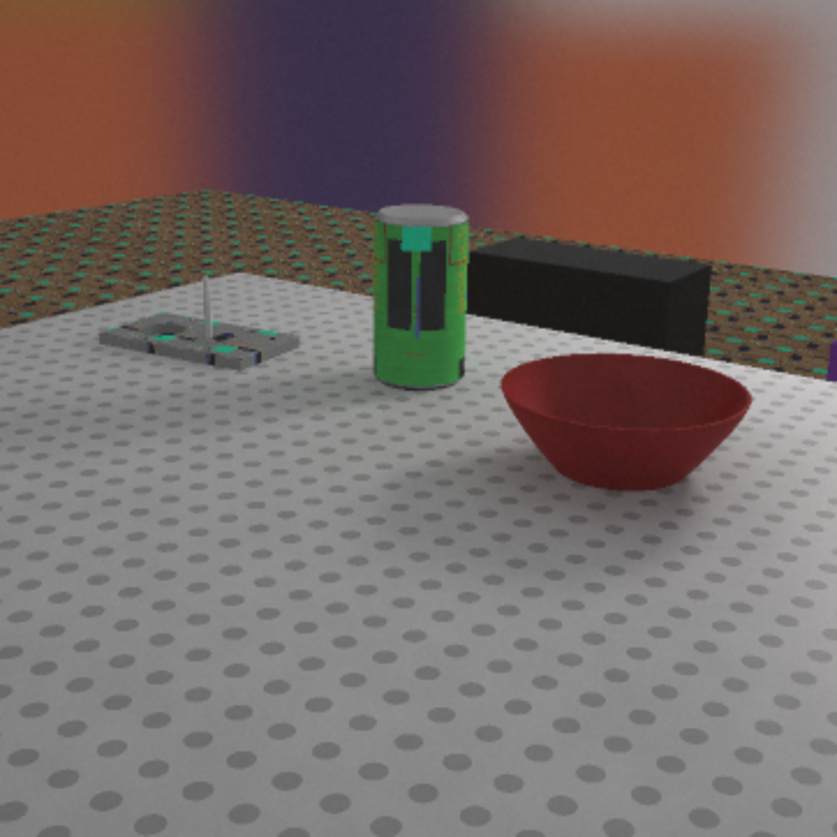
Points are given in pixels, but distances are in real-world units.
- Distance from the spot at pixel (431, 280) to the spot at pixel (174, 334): 25.8cm
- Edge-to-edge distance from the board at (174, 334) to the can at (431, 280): 8.7cm
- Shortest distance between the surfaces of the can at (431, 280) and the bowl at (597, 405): 10.0cm
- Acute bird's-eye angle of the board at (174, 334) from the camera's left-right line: 29°
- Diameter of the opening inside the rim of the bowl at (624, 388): 14.2cm
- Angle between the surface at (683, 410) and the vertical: 36°
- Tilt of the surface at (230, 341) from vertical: 90°
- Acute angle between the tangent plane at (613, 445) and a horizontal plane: 60°
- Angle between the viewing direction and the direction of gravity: 71°
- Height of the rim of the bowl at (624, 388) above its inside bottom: 4.2cm
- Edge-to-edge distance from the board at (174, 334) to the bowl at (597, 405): 23.9cm
